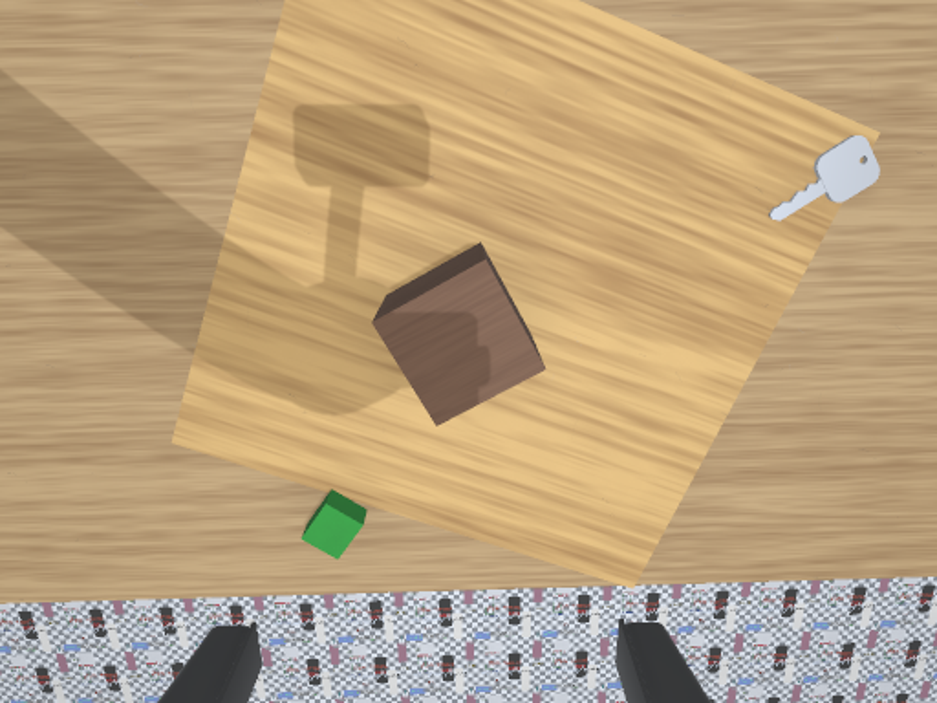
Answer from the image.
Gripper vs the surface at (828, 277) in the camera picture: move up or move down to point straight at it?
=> up
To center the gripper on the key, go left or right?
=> right
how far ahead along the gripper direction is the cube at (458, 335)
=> 18.0 cm
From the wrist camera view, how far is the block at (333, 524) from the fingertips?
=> 26.2 cm
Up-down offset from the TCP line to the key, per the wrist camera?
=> 6.7 cm up
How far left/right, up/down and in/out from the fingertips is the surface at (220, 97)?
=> 11.5 cm left / 10.4 cm up / 24.0 cm forward
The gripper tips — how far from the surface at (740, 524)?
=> 32.7 cm
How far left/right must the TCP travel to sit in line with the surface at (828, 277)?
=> 20.2 cm right
